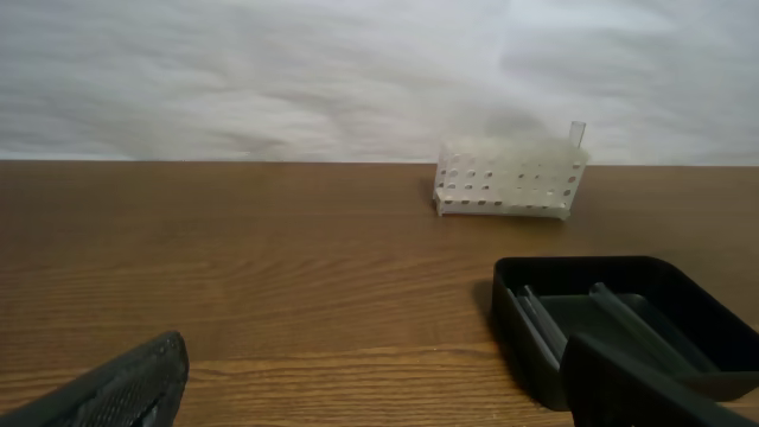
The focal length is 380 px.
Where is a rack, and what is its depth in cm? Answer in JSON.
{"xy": [509, 182], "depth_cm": 48.8}
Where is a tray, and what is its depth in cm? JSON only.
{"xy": [593, 263], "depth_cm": 36.8}
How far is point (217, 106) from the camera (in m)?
0.571
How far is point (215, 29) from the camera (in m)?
0.518
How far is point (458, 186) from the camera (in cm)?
49.1
